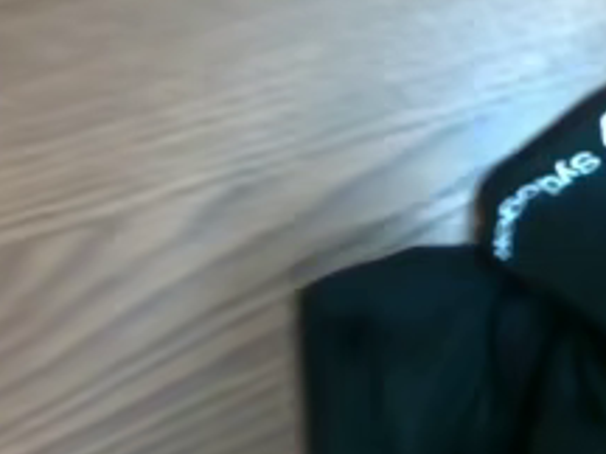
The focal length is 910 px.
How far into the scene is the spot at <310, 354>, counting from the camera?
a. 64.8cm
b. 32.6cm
b.
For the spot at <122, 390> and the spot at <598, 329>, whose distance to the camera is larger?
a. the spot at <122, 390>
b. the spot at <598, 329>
a.
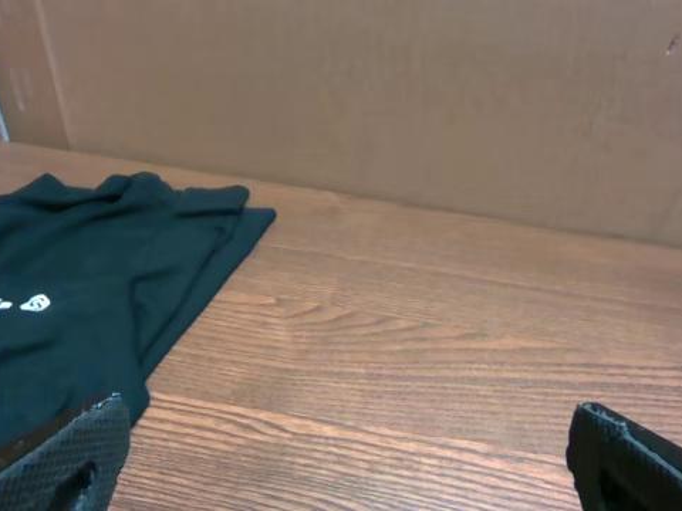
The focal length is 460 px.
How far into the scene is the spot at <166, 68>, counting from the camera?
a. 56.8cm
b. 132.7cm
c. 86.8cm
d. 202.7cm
a.
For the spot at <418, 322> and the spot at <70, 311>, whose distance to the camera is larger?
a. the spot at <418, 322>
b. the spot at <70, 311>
a.
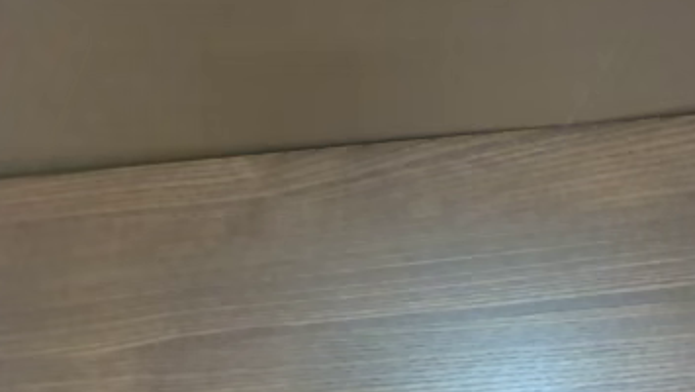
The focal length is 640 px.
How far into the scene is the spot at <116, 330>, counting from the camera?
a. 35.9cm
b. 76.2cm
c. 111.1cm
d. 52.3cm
d.
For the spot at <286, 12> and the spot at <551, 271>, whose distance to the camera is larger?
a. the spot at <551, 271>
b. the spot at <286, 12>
a.
